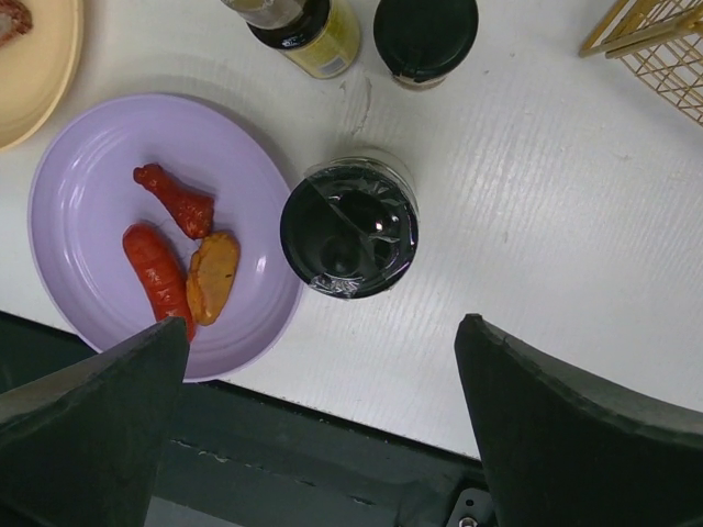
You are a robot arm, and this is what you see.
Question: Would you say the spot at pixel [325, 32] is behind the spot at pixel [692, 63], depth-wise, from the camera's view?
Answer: no

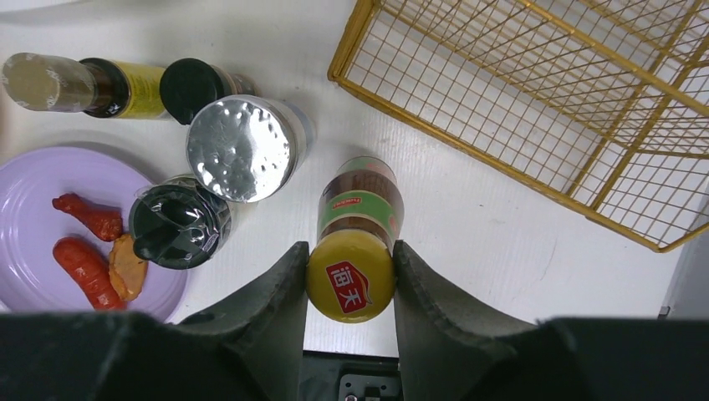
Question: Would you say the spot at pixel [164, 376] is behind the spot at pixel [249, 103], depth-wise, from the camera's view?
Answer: no

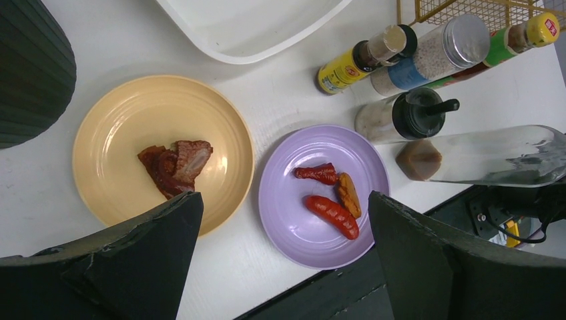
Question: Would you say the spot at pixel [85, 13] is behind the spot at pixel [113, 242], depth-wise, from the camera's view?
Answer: yes

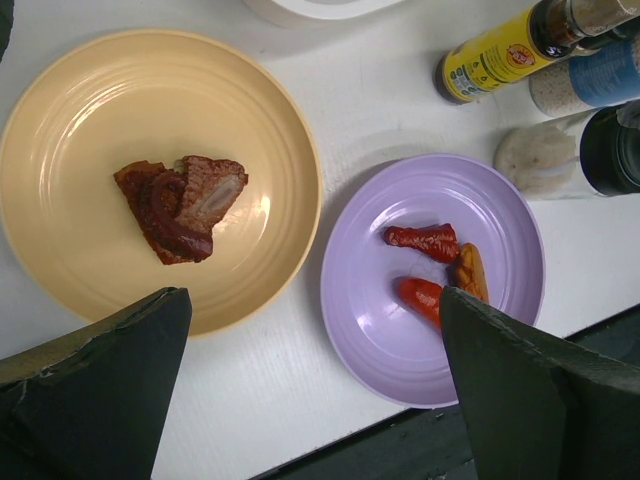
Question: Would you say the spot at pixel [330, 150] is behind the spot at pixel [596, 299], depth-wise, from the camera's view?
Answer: no

